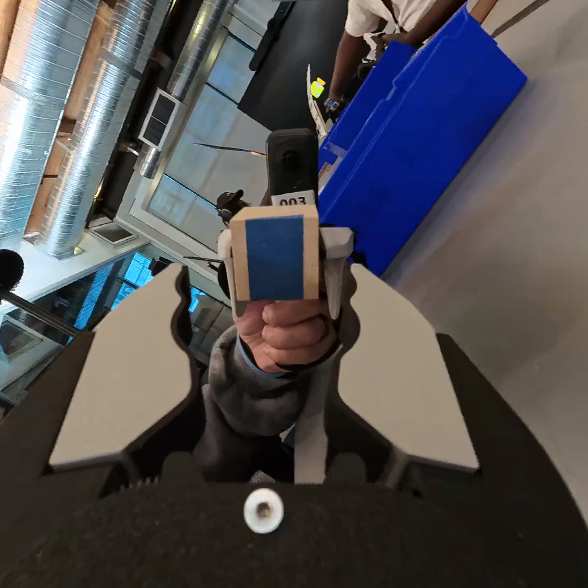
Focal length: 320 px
- distance from camera to point (374, 301): 10.6 centimeters
- point (489, 44) minus point (108, 335) depth: 25.5 centimeters
- true distance point (374, 301) to point (306, 247): 4.5 centimeters
- point (489, 44) / point (108, 335) distance: 44.1 centimeters
- point (306, 247) distance from lens: 13.9 centimeters
